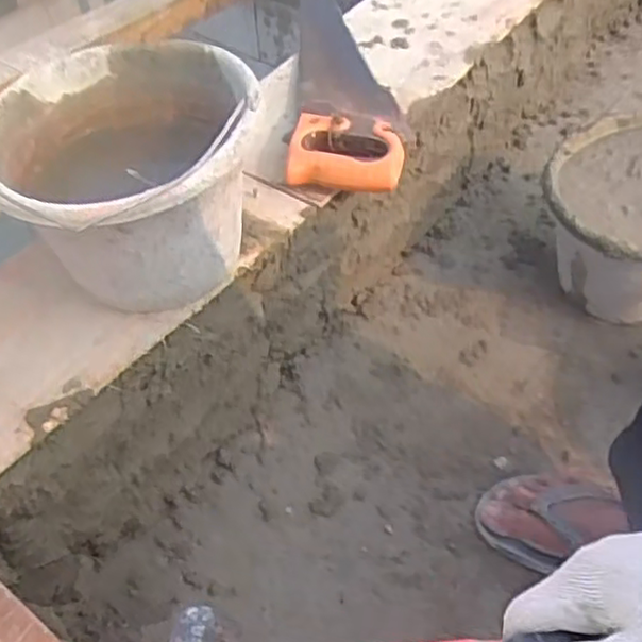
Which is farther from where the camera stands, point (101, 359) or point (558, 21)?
point (558, 21)

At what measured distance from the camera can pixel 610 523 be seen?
2.305 feet

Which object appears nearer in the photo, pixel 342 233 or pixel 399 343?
pixel 342 233

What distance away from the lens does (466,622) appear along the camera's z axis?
0.712 meters

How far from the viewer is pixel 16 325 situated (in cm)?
68.8

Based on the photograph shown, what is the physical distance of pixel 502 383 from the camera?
899 millimetres

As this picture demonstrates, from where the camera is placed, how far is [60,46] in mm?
1404

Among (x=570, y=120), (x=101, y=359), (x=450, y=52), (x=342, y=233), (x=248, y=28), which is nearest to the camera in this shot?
(x=101, y=359)

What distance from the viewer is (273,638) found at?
0.702 metres

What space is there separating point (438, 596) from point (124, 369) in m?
0.375

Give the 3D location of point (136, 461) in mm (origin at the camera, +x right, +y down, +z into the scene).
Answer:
(-183, 140, 737)

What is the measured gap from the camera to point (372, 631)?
0.707 meters

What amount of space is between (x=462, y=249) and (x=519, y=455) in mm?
321

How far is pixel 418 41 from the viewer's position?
957 millimetres

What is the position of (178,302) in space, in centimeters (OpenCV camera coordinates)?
(-12.8, -1.6, 67.6)

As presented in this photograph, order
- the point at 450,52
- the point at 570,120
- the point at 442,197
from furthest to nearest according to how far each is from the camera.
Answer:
the point at 570,120 → the point at 442,197 → the point at 450,52

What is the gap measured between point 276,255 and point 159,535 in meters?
0.313

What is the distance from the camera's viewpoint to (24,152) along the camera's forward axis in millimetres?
656

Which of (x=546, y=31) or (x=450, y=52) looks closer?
(x=450, y=52)

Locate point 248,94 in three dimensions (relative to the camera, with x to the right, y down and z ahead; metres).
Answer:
(-0.059, -0.181, 0.614)

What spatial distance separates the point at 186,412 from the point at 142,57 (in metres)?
0.344

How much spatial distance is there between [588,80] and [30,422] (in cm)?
105.1

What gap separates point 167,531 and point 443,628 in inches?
11.55
